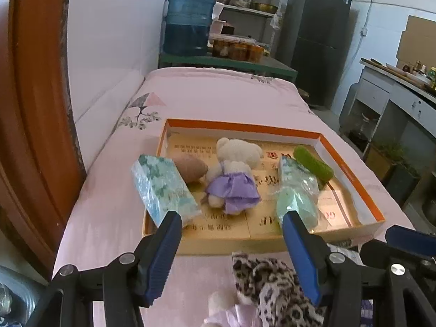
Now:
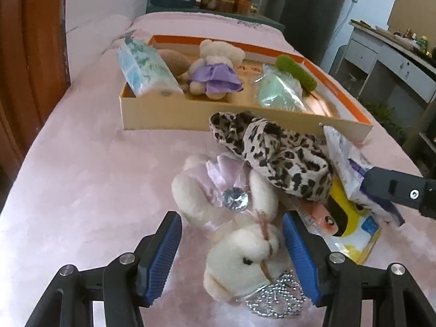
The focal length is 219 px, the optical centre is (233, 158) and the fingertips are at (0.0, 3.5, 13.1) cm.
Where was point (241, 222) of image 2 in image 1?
out of view
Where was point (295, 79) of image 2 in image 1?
[312, 175]
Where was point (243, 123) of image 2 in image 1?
[261, 274]
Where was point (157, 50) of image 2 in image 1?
[173, 159]
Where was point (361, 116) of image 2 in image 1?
[376, 210]
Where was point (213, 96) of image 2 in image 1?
[232, 213]
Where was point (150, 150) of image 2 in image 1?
[177, 283]
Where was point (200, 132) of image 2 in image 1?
[221, 257]
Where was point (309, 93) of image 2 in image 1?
[326, 183]
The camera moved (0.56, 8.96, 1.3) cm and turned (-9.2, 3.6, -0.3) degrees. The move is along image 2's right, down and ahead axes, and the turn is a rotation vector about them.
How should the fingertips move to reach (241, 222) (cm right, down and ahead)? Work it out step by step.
Match in image 1: out of view, so can't triangulate
Depth by eye ≈ 11.1 cm
Right of the camera = (x - centre x) · depth / focal length = (241 - 233) · 11.1 / 219 = 0.4 cm
Down from the camera = (y - centre y) · depth / focal length = (222 - 158) · 11.1 / 219 = 3.2 cm
From the fingertips = (right, down, depth) - fingertips = (0.4, 3.2, 11.1) - (0.0, 3.5, 13.1) = (0.4, -0.3, -2.0) cm
Between the fingers? yes
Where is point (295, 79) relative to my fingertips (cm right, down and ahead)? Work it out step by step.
Match in image 1: (312, 175)
Lens distortion: too large to triangulate
Depth by eye ≈ 28.3 cm
Right of the camera ≈ 8.7 cm
Down from the camera ≈ -11.0 cm
From the fingertips = (right, down, depth) - fingertips = (8.7, -11.0, 28.3) - (0.0, 3.5, 13.1) = (8.7, -14.5, 15.2) cm
Between the fingers? no
